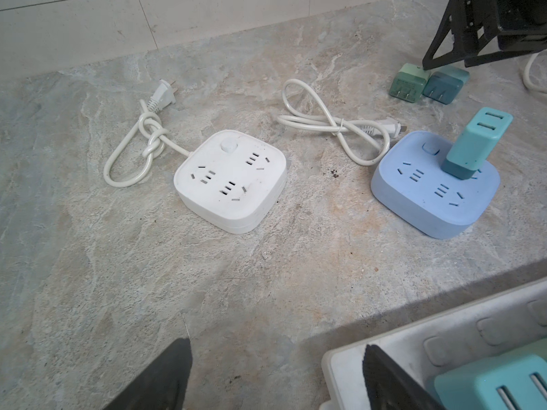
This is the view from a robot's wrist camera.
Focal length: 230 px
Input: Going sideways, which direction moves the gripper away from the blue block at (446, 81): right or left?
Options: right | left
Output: left
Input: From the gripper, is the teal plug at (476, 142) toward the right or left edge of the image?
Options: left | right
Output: right
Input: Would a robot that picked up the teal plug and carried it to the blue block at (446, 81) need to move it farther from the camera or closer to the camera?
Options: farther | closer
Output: farther
